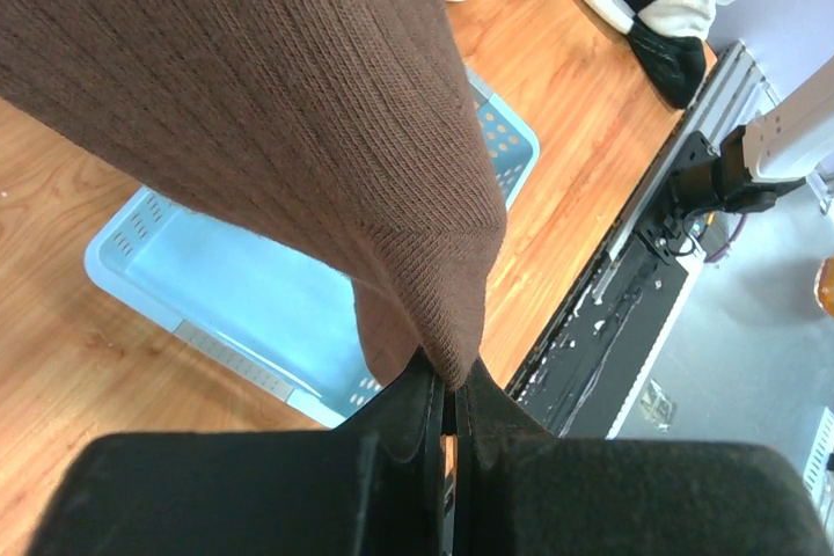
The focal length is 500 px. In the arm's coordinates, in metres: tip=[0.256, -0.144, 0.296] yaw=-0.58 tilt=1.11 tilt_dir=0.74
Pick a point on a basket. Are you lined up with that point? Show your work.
Basket: at (250, 300)
Going straight down, the gripper lands at: (293, 360)
Gap right in the image ≈ -0.036 m
Gap up in the image ≈ 0.044 m
Image right, in the arm's axes = (cos(yaw), sin(yaw)) = (cos(-0.58), sin(-0.58)) = (0.836, -0.548)
Image up, in the arm's axes = (-sin(yaw), cos(yaw)) = (0.548, 0.836)
Move = gap right * image right + gap up * image up = -0.036 * (0.836, -0.548) + 0.044 * (0.548, 0.836) = (-0.006, 0.057) m
Goal = tip + move = (0.256, -0.144) + (-0.006, 0.057) = (0.250, -0.087) m
Length of the move = sqrt((-0.006)^2 + 0.057^2) = 0.057 m
Lined up (within 0.02 m)? 0.057 >= 0.02, so no
